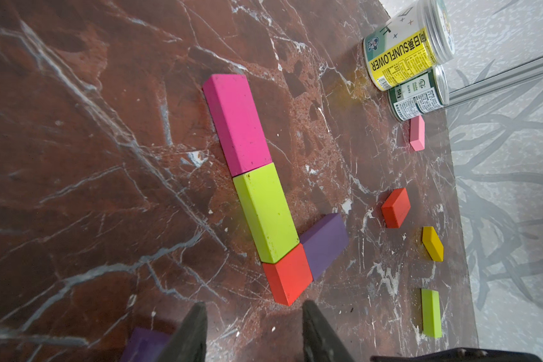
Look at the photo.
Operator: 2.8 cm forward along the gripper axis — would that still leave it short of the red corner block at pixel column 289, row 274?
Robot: Yep
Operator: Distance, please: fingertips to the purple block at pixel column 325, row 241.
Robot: 10.3 cm
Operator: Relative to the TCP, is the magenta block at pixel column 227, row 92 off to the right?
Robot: Nope
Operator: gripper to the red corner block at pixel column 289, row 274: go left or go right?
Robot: Right
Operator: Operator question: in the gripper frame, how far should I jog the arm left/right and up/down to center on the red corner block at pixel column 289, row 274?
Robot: Right 2.4 cm / down 2.8 cm
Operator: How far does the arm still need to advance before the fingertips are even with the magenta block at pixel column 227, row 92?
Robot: 8.7 cm
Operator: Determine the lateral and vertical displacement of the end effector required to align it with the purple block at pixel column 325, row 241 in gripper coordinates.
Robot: Right 5.9 cm / down 2.8 cm
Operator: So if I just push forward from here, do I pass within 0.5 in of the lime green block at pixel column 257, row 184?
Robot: Nope
